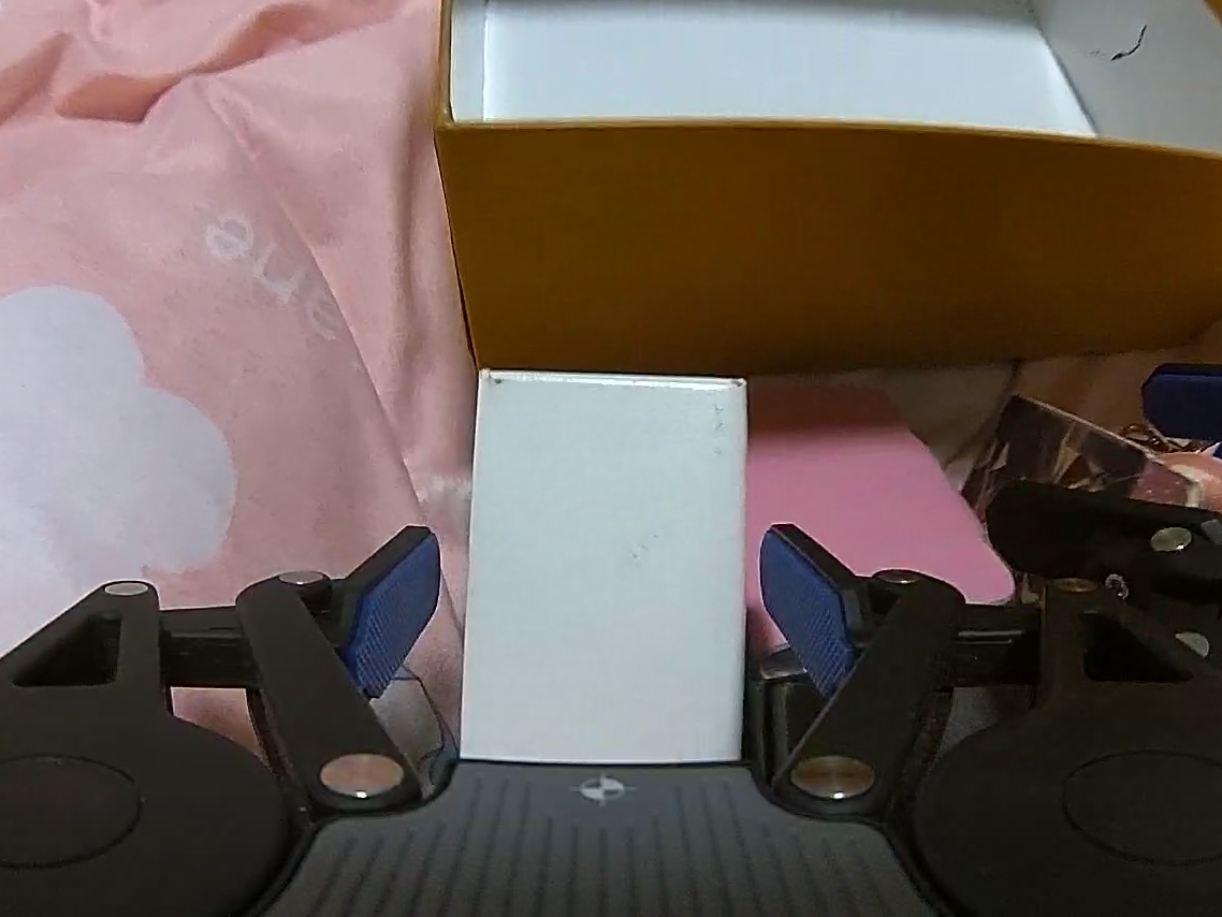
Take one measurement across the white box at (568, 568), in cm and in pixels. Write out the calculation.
True span ≈ 5.6 cm
Edge pixels: (470, 565), (743, 574)
Span in pixels = √((743 - 470)² + (574 - 565)²) = 273 px
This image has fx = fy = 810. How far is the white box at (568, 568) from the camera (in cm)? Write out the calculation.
Distance = focal length · true span / span in pixels = 810 · 5.6 / 273 = 16.6 cm
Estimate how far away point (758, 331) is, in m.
0.232
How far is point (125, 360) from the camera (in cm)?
15.4
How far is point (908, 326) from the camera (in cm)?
23.7
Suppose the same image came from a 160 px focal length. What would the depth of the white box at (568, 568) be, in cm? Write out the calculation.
Distance = focal length · true span / span in pixels = 160 · 5.6 / 273 = 3.3 cm
